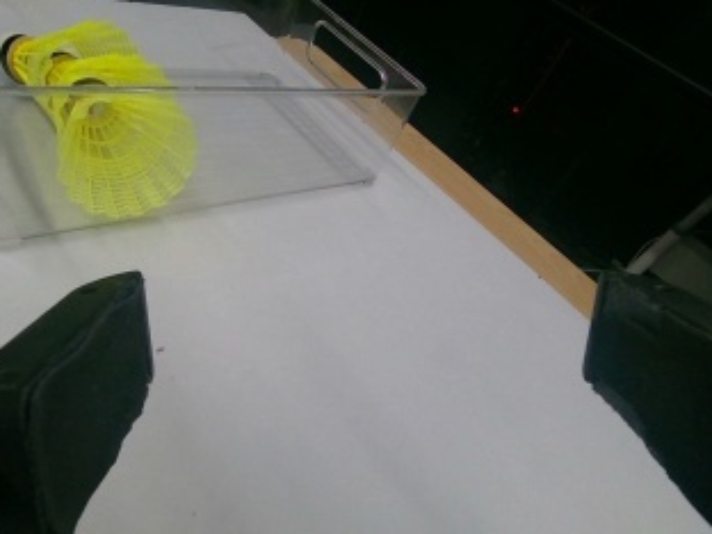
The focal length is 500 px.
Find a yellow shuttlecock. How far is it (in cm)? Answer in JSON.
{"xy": [124, 131], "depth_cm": 21.0}
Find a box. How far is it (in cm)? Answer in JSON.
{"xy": [295, 96], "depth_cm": 25.1}
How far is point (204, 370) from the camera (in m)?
0.209
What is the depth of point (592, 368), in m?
0.093
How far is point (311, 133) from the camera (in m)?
0.283
